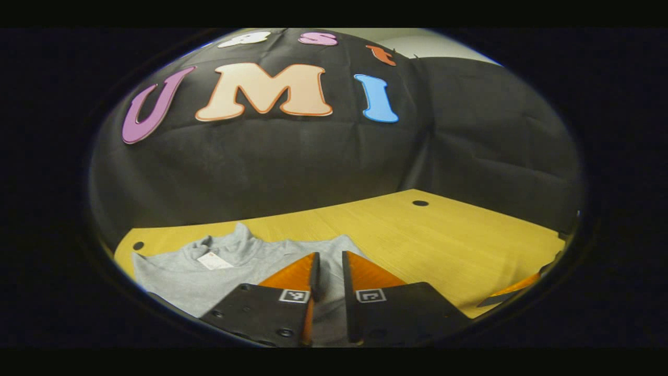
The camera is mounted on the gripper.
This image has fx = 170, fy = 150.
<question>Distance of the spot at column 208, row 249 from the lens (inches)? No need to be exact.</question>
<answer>10</answer>
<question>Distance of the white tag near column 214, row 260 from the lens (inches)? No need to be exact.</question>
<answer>8</answer>
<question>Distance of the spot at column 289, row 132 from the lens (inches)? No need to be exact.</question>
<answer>15</answer>
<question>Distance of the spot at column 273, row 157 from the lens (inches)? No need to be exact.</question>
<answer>15</answer>
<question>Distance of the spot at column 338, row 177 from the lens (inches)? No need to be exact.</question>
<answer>18</answer>
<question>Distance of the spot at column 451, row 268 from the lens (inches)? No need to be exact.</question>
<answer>8</answer>
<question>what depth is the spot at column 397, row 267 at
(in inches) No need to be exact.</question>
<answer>9</answer>
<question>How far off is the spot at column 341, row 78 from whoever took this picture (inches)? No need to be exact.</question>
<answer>15</answer>
